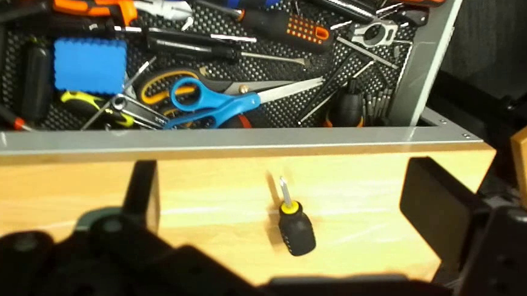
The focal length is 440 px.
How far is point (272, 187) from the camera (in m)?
0.479
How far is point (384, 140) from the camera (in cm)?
52.3
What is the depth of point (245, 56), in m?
0.517
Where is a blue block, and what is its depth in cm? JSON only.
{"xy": [90, 66], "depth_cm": 44.1}
